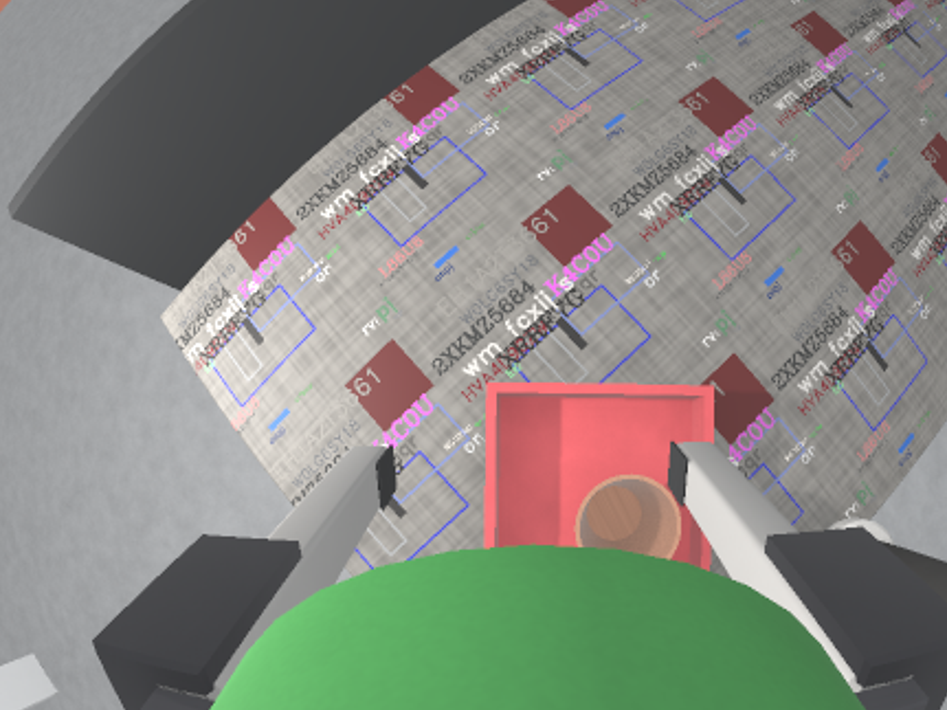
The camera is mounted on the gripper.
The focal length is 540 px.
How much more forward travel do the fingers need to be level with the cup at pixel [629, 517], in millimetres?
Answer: roughly 222 mm
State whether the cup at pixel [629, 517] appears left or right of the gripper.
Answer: right
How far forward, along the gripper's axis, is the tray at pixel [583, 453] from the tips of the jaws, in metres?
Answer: roughly 0.242 m
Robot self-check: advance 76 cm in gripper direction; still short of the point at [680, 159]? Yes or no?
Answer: no
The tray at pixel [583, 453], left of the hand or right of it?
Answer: right
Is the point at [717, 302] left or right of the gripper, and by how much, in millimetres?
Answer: right by 157 mm
